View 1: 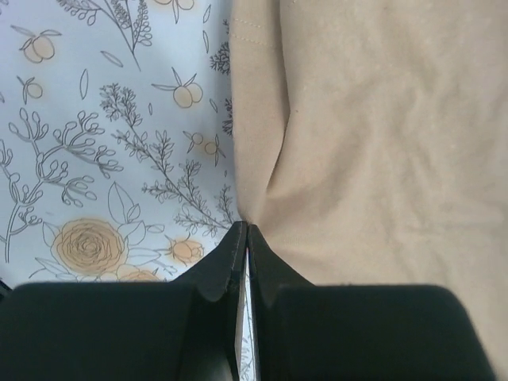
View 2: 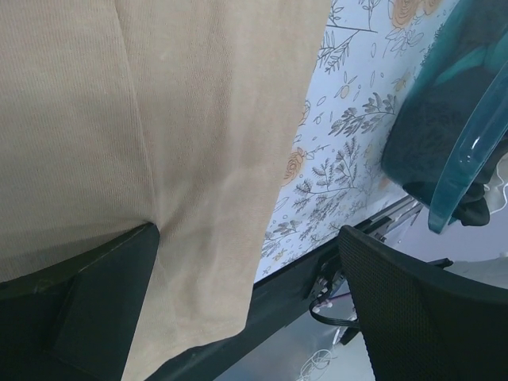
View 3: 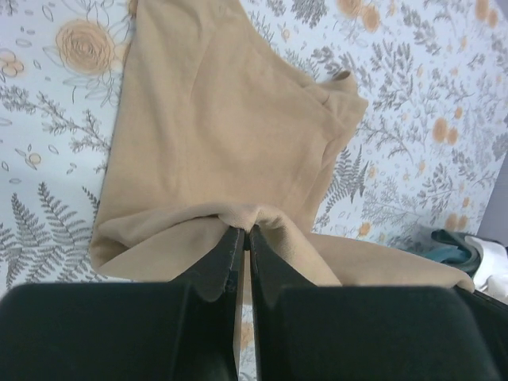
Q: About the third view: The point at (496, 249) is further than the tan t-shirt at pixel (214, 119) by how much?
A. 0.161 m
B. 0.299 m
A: A. 0.161 m
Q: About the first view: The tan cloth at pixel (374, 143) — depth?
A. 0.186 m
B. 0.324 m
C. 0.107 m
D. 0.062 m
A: A. 0.186 m
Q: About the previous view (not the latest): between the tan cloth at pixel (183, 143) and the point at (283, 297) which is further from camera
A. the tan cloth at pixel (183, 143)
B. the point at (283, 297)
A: B. the point at (283, 297)
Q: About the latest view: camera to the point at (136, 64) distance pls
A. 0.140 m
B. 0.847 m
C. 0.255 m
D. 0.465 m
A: C. 0.255 m
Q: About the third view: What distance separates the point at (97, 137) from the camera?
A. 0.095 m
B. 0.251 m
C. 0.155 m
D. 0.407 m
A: B. 0.251 m
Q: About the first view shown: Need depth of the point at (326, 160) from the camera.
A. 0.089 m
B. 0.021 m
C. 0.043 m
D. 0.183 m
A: D. 0.183 m
